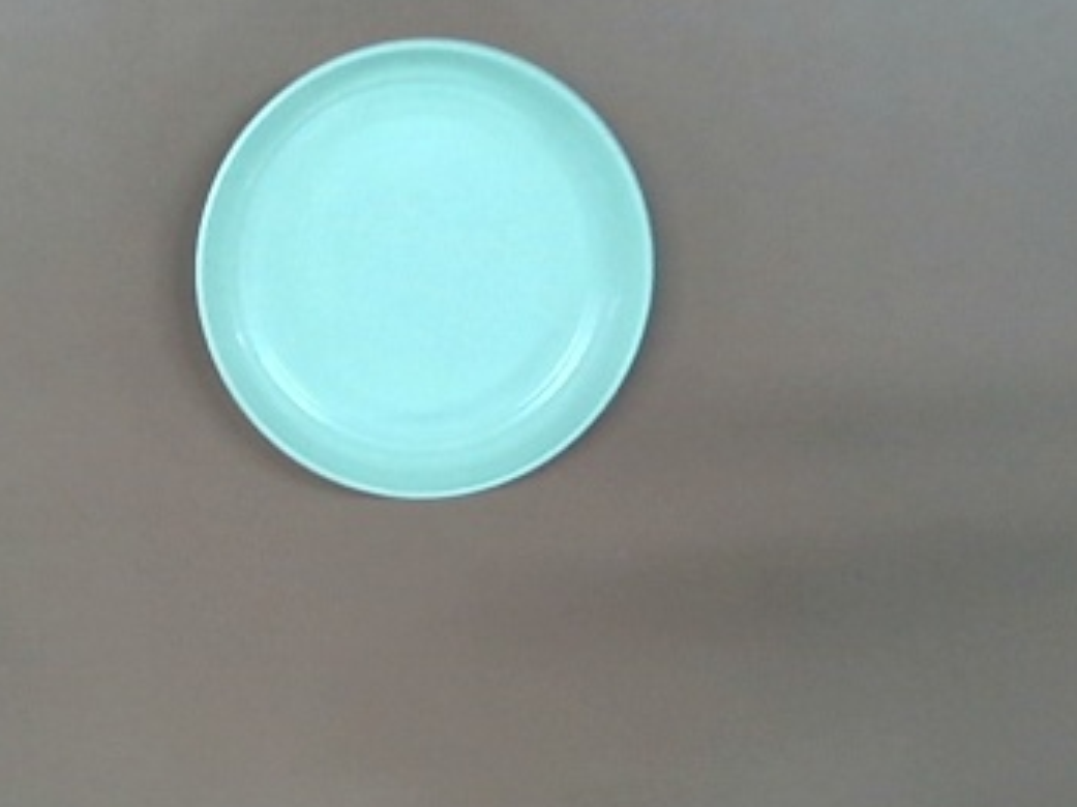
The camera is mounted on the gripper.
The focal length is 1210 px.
The blue plate — how wide is it in reality?
1. 1 in
2. 2 in
3. 4 in
4. 8 in
Answer: 4.
